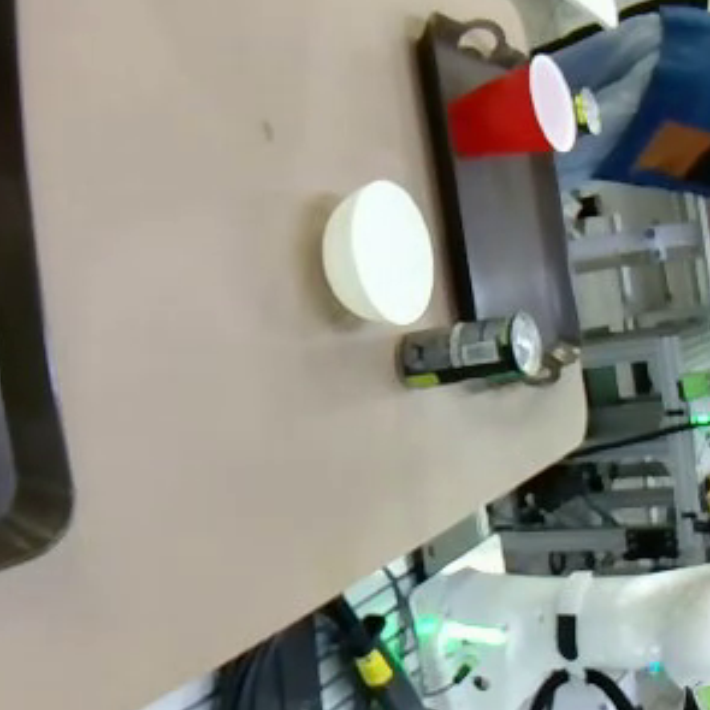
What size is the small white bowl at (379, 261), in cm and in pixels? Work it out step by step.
True size ≈ 10.5 cm
Opposite edges: (371, 184), (384, 320)
Apparent size = √((384 − 371)² + (320 − 184)²) = 137 px
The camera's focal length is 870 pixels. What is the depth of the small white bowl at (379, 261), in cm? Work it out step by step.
Distance from the camera = focal length × true size ÷ apparent size = 870 × 10.5 ÷ 137 = 66.7 cm
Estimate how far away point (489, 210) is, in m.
0.94
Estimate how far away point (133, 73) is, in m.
0.51
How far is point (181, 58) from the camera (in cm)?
55.2
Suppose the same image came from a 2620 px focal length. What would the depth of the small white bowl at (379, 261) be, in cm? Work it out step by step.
Distance from the camera = focal length × true size ÷ apparent size = 2620 × 10.5 ÷ 137 = 200.8 cm
